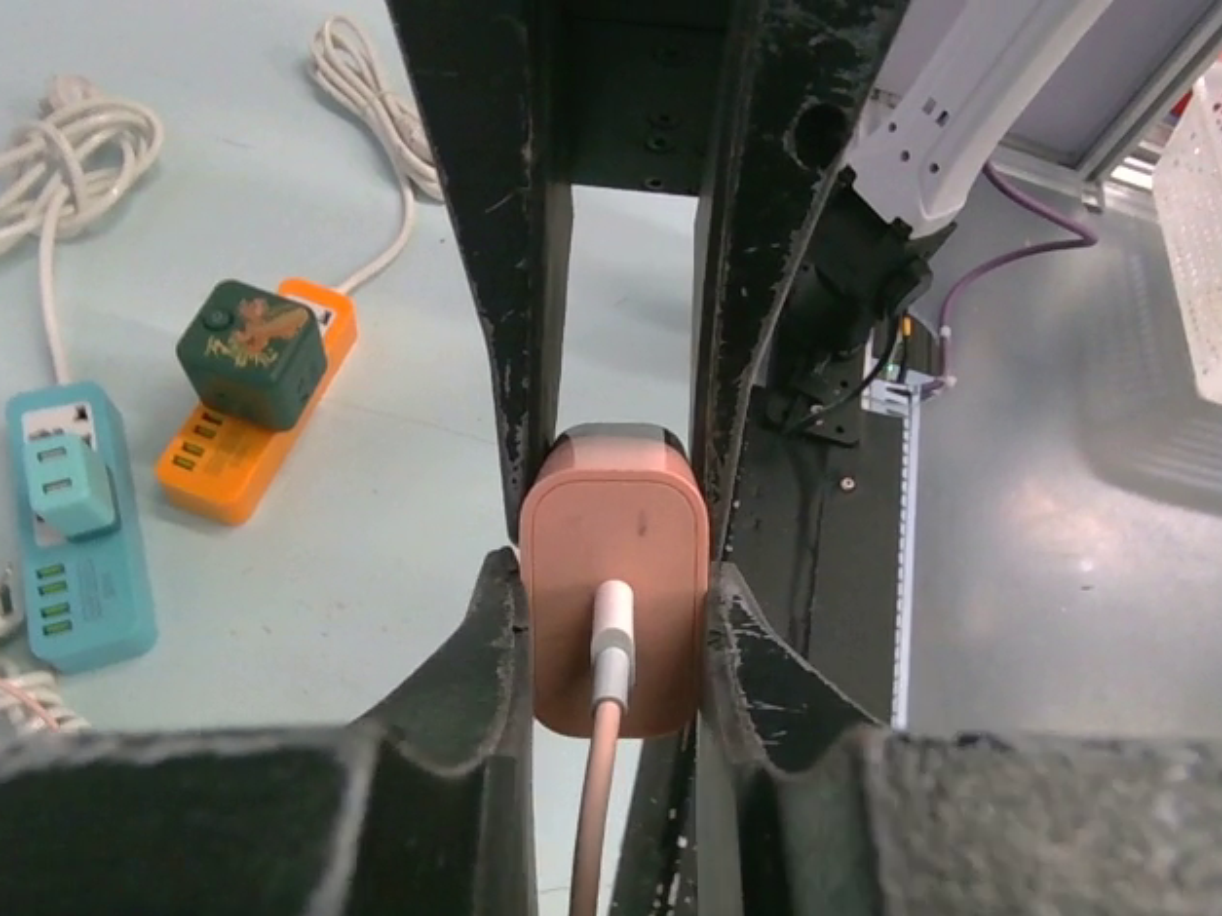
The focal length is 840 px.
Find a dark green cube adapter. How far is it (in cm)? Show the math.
Pixel: (250, 342)
Edge pixels: (229, 414), (275, 294)
Span in pixels = sqrt((275 - 229)^2 + (414 - 294)^2) = 129 px
Physical span: about 7.2 cm
Distance from the camera = focal length * physical span / span in pixels = 840 * 7.2 / 129 = 46.9 cm
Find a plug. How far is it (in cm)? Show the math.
Pixel: (67, 472)
Edge pixels: (59, 432), (78, 538)
Span in pixels = sqrt((78 - 59)^2 + (538 - 432)^2) = 108 px
Physical span: about 5.4 cm
Distance from the camera = focal length * physical span / span in pixels = 840 * 5.4 / 108 = 42.0 cm
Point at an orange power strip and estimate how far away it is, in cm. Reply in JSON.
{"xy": [221, 458], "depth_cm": 47.1}
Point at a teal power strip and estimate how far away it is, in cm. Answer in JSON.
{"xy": [88, 605], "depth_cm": 42.2}
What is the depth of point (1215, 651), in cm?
58.8
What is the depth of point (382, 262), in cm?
58.7
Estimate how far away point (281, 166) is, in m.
0.614
